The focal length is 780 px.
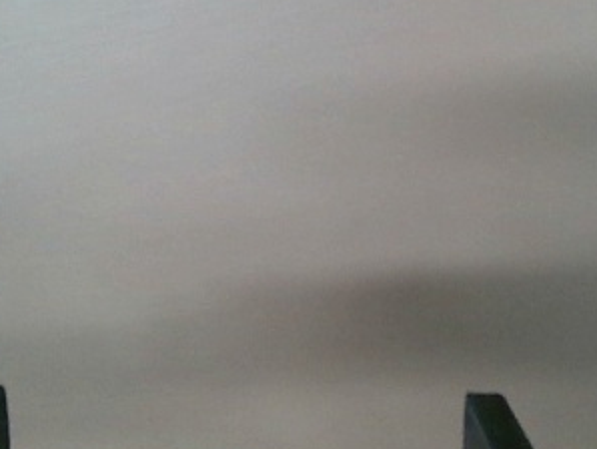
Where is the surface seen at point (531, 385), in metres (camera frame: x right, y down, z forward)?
(0.079, 0.054, 0.272)

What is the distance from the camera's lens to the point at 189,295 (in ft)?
0.91

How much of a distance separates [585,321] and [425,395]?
0.06m

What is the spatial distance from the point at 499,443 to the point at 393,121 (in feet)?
0.47

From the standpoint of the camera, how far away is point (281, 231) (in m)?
0.27

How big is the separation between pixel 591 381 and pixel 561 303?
2.9 centimetres

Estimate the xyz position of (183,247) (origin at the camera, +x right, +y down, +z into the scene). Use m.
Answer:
(-0.040, 0.008, 0.274)

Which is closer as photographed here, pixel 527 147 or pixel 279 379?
pixel 527 147

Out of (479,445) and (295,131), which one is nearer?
(479,445)

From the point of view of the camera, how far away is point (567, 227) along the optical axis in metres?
0.26

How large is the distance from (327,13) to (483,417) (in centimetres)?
15.2

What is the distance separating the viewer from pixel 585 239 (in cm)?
25.8

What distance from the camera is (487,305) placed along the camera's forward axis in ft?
0.88

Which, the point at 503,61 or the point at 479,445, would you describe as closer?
the point at 479,445

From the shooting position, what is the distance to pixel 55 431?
296 mm

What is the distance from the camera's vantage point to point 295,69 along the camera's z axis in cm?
25.5

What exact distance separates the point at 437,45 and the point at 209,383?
14.3cm

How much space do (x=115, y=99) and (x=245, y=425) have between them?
0.12m

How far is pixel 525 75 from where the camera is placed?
0.25 m

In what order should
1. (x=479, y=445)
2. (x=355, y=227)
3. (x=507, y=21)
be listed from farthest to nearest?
(x=355, y=227)
(x=507, y=21)
(x=479, y=445)

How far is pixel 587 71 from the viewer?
0.24 meters

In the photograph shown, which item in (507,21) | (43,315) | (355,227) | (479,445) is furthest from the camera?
(43,315)

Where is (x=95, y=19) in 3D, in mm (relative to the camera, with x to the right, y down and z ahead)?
(-69, -70, 258)
